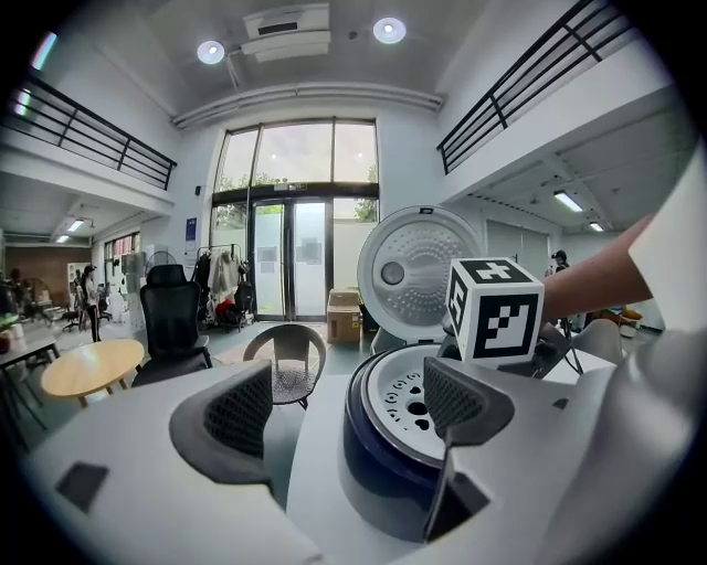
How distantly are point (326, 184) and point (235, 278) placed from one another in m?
2.83

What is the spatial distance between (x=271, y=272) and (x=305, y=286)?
2.775 ft

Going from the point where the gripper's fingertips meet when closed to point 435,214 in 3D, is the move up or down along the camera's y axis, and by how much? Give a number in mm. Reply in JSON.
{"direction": "up", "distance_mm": 193}

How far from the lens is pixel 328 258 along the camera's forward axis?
359.6cm

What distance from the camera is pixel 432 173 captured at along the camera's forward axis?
3335mm

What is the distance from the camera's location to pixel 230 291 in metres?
3.02

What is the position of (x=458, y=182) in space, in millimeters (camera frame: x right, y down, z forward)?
(1983, -1838, 2629)

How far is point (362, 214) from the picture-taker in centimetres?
361.4

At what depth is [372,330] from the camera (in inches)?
121.19

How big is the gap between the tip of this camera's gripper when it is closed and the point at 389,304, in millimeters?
250

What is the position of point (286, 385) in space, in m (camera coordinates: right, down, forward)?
(-0.475, 0.752, 1.031)

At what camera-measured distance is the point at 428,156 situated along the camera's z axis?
330.3cm

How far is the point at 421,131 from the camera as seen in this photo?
3.26 m

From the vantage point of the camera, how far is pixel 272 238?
349.2 centimetres

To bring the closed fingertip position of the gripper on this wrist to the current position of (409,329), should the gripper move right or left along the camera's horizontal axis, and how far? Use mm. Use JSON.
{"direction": "right", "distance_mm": 109}

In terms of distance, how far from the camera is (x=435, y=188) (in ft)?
11.02

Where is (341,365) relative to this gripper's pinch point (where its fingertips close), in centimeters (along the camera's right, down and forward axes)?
(-16.5, 106.9, 193.3)

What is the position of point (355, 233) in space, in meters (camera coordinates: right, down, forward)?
(0.025, -1.019, 3.629)

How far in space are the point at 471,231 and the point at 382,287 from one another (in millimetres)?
233

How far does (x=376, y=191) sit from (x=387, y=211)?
2.062 feet

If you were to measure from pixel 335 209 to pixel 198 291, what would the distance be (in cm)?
308.3

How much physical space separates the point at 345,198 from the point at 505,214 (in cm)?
432.7
